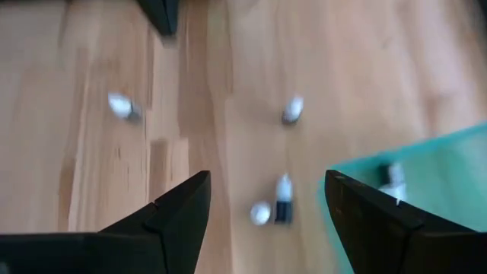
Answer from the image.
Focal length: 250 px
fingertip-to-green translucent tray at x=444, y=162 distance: 0.253 m
